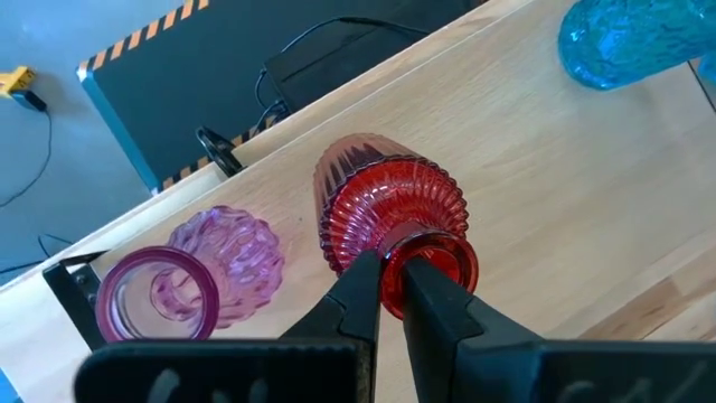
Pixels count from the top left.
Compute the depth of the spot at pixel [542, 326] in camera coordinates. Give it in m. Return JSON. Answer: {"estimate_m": 0.241}
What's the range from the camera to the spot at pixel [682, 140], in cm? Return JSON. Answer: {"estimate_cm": 24.7}
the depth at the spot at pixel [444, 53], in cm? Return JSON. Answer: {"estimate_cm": 23.3}
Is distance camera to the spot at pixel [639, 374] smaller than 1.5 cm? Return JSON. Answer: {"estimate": false}
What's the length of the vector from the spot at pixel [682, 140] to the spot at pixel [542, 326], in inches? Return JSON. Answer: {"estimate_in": 6.3}
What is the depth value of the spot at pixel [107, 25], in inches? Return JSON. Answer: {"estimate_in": 45.4}
